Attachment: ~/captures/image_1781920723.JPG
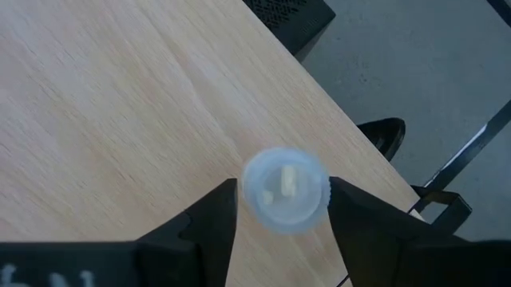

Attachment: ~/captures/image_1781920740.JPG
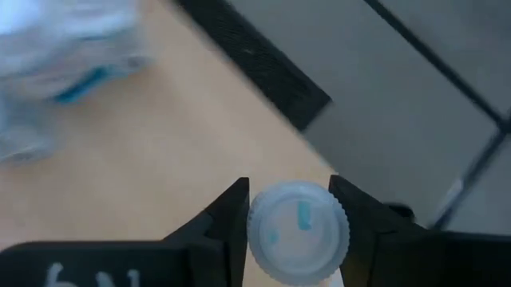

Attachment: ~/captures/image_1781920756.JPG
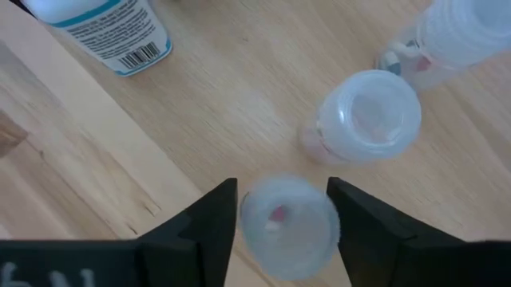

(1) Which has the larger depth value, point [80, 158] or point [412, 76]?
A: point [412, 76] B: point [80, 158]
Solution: B
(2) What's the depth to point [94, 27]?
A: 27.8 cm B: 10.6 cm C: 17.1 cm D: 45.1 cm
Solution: B
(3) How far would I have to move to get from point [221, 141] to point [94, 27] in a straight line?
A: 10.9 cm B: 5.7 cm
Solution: A
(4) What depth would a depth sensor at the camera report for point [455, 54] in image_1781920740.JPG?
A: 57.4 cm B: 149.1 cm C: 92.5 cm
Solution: B
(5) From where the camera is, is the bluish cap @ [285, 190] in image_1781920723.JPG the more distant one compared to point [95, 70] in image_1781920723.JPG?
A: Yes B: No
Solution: B
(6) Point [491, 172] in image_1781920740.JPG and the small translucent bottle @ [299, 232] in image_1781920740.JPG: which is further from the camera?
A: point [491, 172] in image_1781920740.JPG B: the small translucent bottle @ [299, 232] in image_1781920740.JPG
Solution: A
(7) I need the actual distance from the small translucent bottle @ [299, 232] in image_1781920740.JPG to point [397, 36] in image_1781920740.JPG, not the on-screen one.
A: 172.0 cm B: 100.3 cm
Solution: A
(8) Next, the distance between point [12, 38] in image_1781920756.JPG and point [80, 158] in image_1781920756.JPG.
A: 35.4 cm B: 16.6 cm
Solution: B
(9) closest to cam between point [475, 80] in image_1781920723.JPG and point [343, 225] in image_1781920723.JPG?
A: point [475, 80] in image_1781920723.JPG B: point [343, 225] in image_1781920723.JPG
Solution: B
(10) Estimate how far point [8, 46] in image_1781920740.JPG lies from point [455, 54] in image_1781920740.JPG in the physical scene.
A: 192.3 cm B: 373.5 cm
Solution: A
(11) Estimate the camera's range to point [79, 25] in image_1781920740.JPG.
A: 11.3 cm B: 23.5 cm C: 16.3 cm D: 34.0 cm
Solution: C
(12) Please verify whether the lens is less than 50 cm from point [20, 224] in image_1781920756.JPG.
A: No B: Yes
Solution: B
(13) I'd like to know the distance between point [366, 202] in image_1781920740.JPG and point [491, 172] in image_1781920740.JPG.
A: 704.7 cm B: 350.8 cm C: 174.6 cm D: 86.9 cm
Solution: C
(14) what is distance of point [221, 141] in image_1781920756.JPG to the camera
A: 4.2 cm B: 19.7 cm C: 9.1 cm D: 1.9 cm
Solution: B
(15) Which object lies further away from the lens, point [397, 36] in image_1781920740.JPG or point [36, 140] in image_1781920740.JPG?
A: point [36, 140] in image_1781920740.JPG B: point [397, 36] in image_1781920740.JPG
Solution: B
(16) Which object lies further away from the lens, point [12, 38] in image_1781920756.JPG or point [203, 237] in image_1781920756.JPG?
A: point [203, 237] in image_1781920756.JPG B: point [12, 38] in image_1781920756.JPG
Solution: B
